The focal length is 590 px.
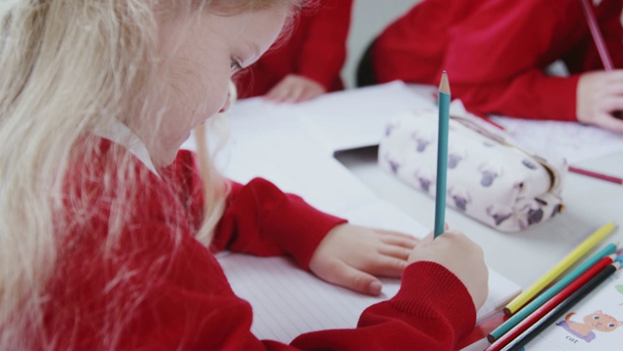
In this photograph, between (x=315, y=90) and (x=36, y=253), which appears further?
(x=315, y=90)

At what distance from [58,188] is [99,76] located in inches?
2.5

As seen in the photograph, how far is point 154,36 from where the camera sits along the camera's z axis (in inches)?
13.0

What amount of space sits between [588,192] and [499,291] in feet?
0.72

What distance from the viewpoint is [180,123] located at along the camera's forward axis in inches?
15.1

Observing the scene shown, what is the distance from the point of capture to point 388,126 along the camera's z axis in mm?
677

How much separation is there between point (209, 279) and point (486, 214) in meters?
0.32

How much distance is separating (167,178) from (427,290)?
0.23 m

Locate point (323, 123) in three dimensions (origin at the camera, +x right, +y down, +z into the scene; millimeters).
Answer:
(16, -69, 779)

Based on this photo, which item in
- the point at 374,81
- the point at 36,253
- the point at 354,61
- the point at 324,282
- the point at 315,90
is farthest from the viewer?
the point at 354,61

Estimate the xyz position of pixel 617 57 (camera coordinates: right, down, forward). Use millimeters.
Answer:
(446, -172, 853)

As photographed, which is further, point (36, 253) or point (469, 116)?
point (469, 116)

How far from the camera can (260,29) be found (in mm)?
400

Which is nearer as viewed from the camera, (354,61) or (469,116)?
(469,116)

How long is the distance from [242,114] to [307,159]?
0.53 ft

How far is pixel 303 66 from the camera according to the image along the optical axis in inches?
38.3

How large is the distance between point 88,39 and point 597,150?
2.02ft

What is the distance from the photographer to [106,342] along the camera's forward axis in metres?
0.32

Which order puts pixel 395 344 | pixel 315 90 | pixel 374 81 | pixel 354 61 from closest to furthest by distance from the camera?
pixel 395 344 < pixel 315 90 < pixel 374 81 < pixel 354 61

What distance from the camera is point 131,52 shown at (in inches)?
12.8

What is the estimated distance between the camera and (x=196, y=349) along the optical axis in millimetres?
333

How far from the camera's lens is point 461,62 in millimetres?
848

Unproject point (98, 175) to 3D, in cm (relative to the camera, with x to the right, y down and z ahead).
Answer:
(-12, 0, 33)
